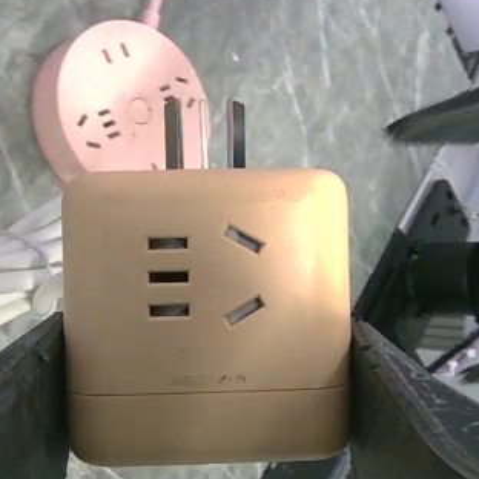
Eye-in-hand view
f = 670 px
Report the vector from the camera to the tan cube socket as three numbers in cm, with axes x right, y down, z forward.
-0.7, -0.1, 12.1
